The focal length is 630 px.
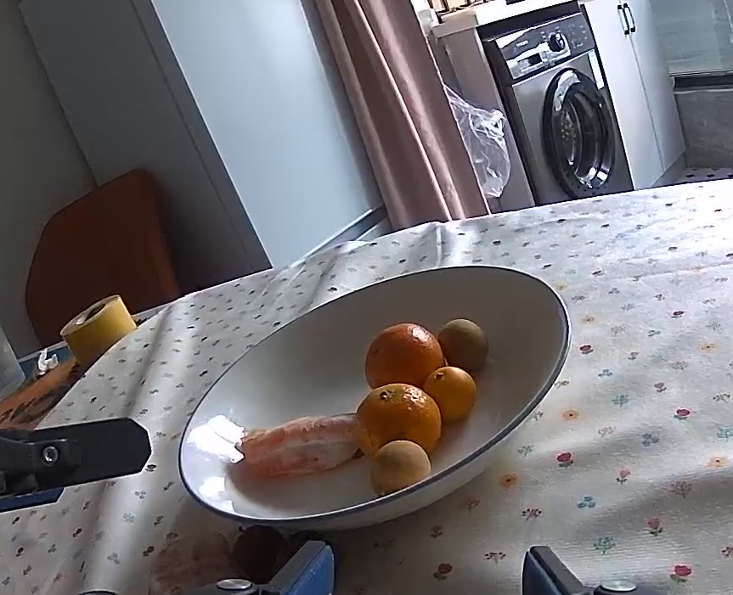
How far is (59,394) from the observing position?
24.82 inches

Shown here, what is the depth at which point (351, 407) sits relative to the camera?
35.0cm

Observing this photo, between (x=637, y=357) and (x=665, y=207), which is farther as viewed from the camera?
(x=665, y=207)

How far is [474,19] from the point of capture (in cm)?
153.4

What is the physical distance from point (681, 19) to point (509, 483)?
9.289 feet

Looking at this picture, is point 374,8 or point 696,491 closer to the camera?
point 696,491

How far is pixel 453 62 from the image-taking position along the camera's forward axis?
161.3 centimetres

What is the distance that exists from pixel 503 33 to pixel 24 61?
1.252 metres

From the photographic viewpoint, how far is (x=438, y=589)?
8.48 inches

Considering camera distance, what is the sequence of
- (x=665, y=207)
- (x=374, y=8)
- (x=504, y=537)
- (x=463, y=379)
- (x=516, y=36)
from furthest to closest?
(x=516, y=36) → (x=374, y=8) → (x=665, y=207) → (x=463, y=379) → (x=504, y=537)

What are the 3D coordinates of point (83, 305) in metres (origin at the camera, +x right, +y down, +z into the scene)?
(-0.610, -0.001, 1.273)

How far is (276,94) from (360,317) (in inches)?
35.62

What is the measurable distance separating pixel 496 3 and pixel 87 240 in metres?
1.223

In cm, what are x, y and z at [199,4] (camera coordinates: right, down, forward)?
(-31.3, -54.9, 105.6)

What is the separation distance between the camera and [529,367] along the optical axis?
28.9 centimetres

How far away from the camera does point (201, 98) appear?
3.516 feet

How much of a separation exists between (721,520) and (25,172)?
1540 mm

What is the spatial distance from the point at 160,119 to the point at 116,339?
0.647 metres

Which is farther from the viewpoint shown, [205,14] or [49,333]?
[49,333]

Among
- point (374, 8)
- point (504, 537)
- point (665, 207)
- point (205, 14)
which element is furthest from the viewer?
point (374, 8)

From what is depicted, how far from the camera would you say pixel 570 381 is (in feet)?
0.988

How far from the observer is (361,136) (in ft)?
4.368

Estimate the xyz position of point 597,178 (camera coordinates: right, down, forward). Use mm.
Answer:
(740, -408, 1954)
